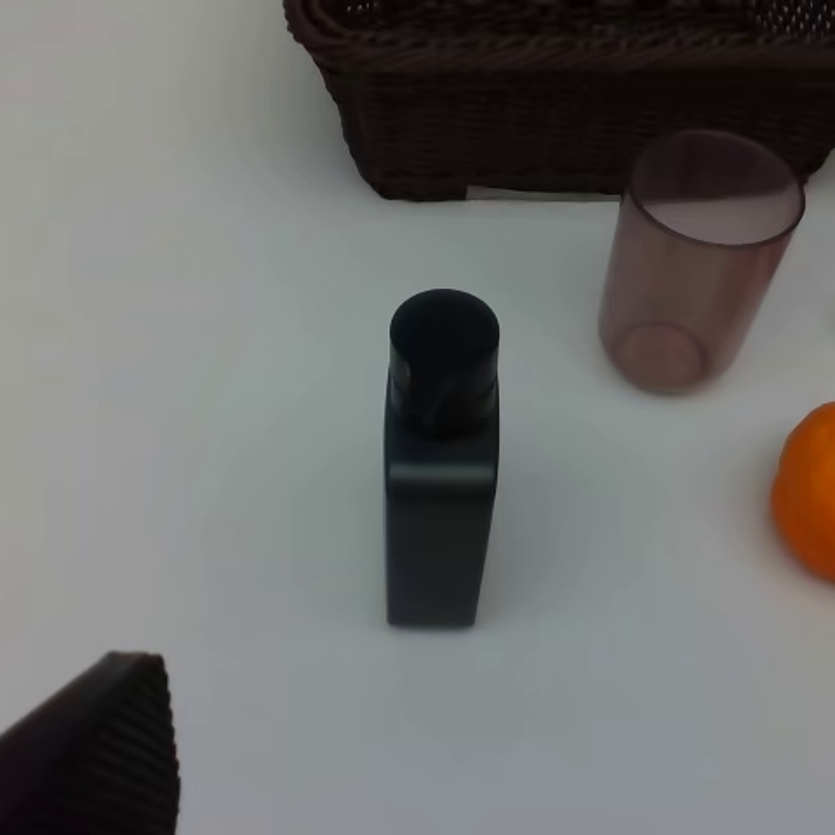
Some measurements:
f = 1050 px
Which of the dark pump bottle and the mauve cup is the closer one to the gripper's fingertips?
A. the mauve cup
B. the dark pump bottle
B.
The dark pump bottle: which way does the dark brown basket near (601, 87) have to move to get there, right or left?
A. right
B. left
B.
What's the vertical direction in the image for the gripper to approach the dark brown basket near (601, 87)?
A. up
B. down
A.
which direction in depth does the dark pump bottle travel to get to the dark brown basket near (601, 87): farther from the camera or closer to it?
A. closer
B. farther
B.
